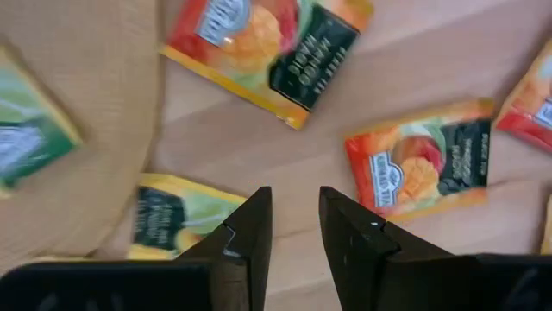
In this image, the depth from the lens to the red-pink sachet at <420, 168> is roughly 6.0 inches.
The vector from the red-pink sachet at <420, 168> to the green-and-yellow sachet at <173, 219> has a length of 5.6 inches.
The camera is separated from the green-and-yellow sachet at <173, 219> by 6.5 inches.
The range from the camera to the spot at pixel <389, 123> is 5.7 inches.
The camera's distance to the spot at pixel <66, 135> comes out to 5.6 inches.
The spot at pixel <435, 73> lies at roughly 5.4 inches from the camera.
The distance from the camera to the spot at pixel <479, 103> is 5.6 inches.
